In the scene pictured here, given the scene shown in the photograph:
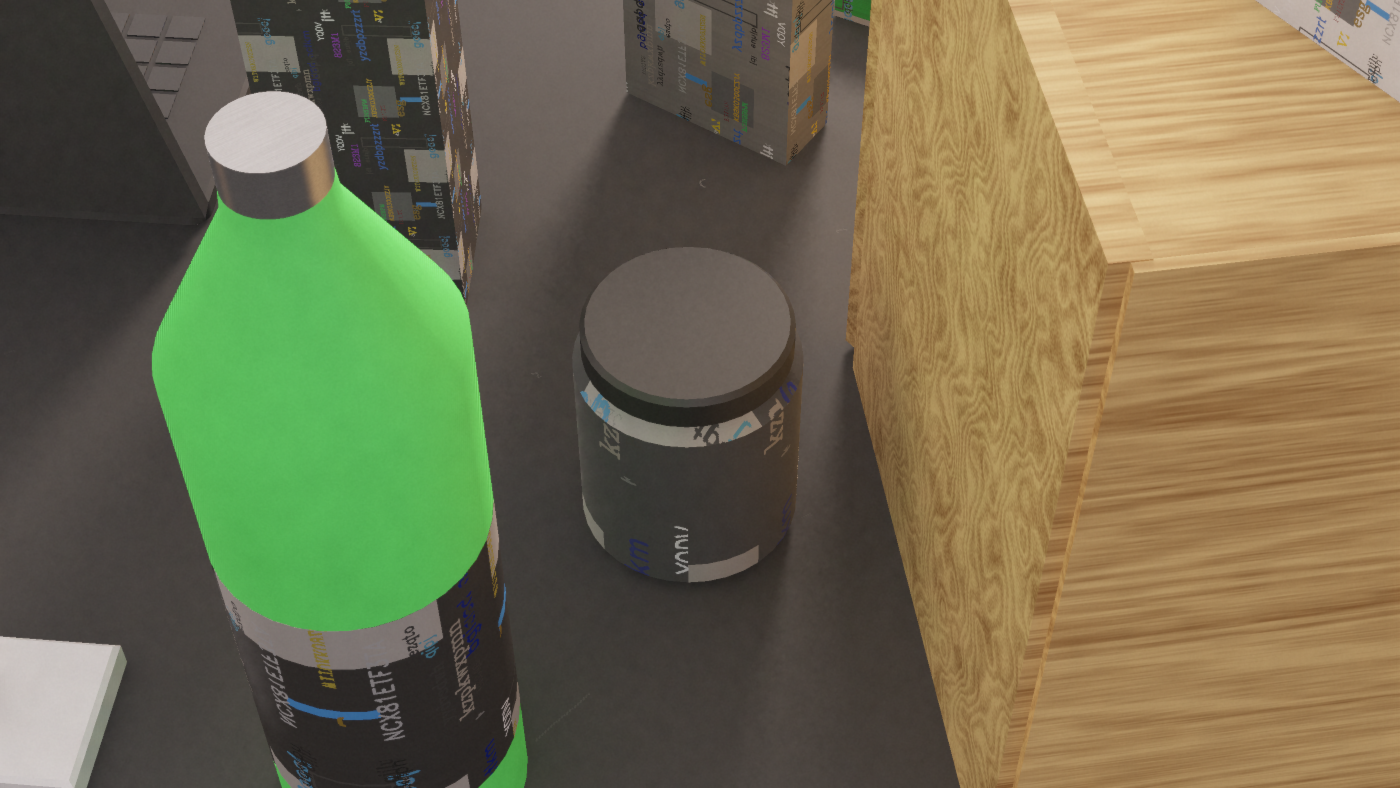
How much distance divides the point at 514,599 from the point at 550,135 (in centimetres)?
26.5

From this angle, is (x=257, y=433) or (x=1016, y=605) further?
(x=1016, y=605)

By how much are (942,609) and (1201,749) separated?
108mm

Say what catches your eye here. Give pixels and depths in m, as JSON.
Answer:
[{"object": "jar", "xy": [688, 413], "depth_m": 0.718}]

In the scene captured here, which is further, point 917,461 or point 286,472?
point 917,461

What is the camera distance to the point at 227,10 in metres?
1.01

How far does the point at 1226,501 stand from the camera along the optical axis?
0.56m

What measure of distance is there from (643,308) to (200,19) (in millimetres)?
373

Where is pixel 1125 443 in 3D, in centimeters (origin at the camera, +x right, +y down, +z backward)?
(11.2, 1.3, -53.8)

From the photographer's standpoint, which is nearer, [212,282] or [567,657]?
[212,282]

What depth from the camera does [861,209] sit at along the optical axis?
0.81m

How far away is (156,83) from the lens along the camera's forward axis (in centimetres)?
97.0

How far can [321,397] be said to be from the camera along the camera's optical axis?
0.53m

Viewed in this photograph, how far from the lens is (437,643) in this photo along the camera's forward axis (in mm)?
620

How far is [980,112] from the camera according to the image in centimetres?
59.7

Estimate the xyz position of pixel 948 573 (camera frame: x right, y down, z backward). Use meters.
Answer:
(0.087, 0.063, -0.717)

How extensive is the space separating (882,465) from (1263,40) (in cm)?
31.7

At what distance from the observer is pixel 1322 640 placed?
629 millimetres
